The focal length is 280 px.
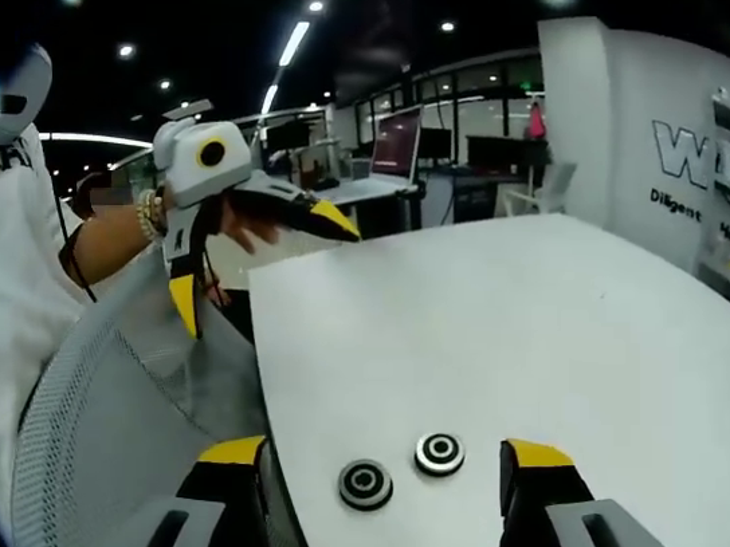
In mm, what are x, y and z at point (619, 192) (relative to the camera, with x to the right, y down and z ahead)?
(1762, -644, 1347)

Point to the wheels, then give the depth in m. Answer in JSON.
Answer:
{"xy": [365, 485], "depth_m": 0.172}

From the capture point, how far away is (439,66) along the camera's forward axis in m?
3.29

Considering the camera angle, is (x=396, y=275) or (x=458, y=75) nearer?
(x=396, y=275)

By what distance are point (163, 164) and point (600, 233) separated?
3.771 ft

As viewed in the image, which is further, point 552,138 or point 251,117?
point 251,117

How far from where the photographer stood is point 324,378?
0.31 meters

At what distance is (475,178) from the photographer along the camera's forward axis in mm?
2015

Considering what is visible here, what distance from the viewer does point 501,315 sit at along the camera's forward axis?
38.5 centimetres

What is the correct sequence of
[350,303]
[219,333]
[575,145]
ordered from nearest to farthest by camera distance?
[219,333] < [350,303] < [575,145]

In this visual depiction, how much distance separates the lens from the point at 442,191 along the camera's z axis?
2027 millimetres

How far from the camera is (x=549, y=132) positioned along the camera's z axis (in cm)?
177.4

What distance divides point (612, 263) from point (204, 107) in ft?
18.39

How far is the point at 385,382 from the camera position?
295 millimetres

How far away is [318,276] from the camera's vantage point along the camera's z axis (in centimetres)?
54.6

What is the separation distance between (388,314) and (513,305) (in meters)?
0.20

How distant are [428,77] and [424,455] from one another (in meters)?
4.91

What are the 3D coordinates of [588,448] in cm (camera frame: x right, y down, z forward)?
(21.6, 16.5, 17.1)
